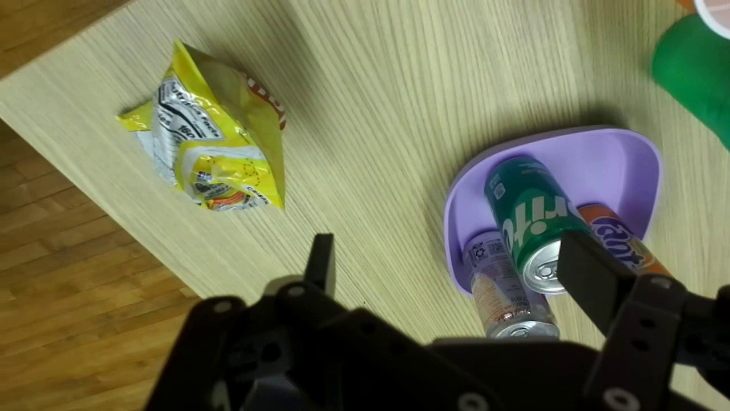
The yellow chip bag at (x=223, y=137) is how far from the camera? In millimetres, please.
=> 246 mm
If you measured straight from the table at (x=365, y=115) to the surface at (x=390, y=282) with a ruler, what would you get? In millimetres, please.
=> 192 mm
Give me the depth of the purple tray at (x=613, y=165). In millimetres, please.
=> 359 mm
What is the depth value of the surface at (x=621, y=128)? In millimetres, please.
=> 323 mm
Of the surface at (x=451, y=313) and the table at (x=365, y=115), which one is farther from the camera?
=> the surface at (x=451, y=313)
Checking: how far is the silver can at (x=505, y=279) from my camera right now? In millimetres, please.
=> 355 mm
